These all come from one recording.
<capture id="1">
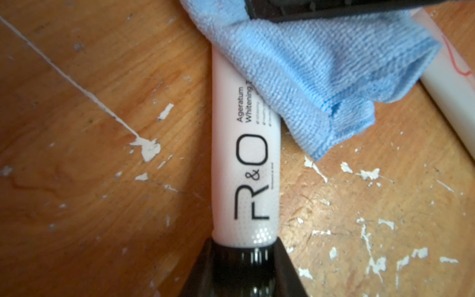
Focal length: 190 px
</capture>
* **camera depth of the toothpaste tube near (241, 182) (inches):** 3
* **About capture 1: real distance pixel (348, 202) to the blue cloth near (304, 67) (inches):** 3
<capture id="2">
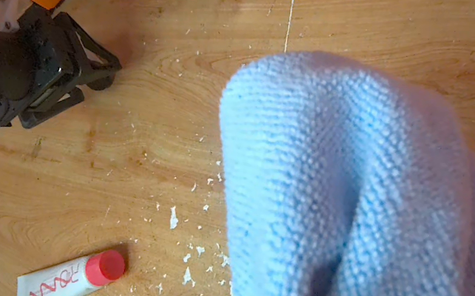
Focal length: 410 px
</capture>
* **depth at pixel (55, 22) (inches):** 16
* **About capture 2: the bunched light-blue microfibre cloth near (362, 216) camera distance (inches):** 3
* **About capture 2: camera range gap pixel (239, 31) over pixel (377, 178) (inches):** 13
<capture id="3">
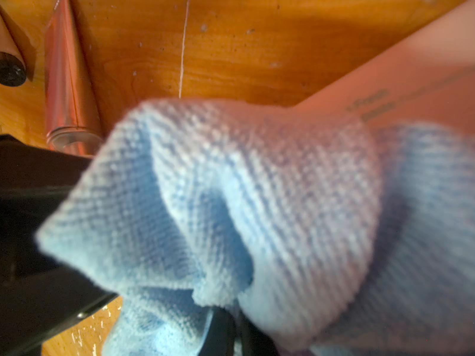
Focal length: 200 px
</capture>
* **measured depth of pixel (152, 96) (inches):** 5
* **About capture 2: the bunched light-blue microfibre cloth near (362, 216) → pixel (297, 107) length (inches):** 1
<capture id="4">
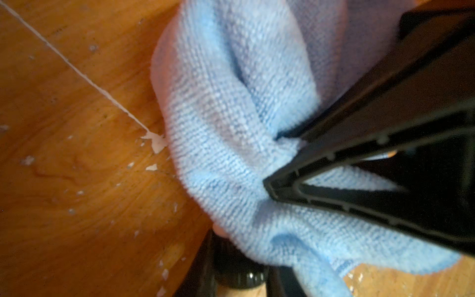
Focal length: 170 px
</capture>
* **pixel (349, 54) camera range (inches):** 3
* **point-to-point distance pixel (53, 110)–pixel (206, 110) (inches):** 3
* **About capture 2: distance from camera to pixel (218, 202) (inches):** 14
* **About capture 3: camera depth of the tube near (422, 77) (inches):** 3
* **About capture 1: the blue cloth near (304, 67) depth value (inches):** 4
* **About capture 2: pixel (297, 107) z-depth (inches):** 3
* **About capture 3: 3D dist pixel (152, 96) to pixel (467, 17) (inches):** 6
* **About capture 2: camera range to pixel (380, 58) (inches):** 12
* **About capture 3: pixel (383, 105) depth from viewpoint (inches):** 3
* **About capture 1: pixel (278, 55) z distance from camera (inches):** 4
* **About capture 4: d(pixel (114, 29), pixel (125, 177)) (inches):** 3
